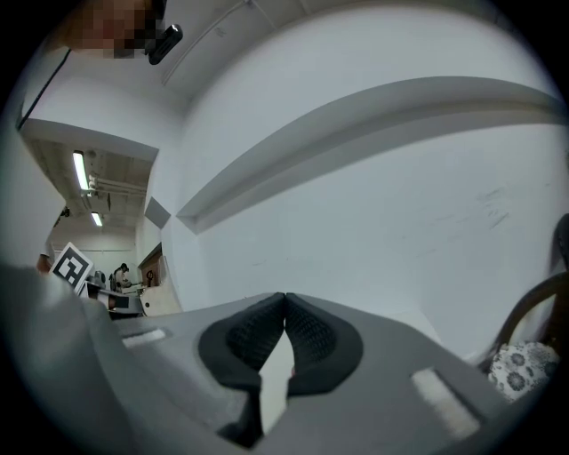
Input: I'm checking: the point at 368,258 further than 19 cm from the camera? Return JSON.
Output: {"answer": true}
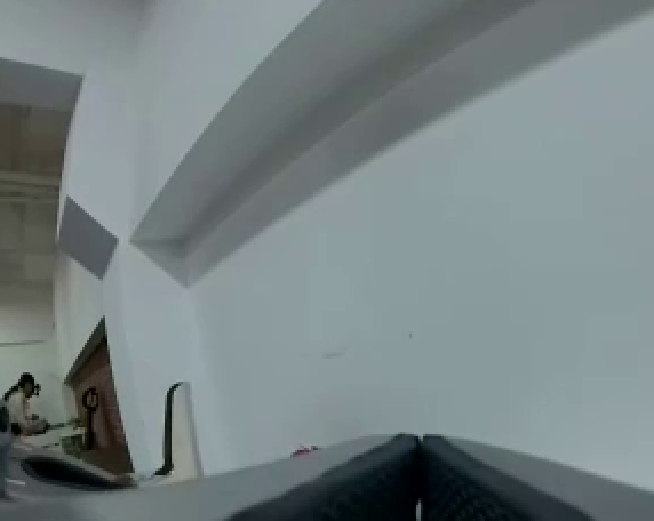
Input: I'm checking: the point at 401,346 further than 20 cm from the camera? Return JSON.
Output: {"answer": true}
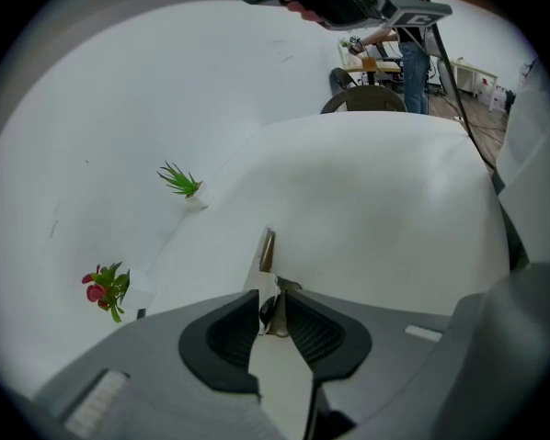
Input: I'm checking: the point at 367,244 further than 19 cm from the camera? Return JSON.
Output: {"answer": false}
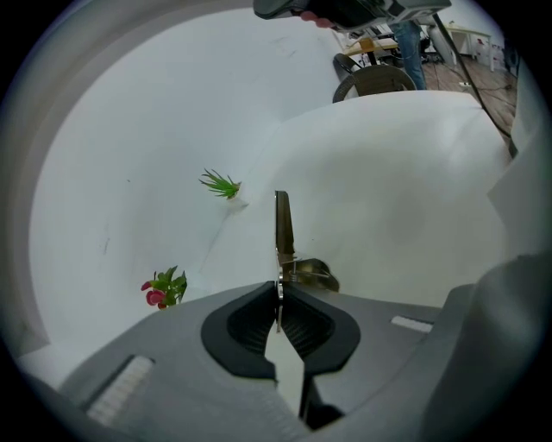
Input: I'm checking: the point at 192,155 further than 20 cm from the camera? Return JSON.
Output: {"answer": true}
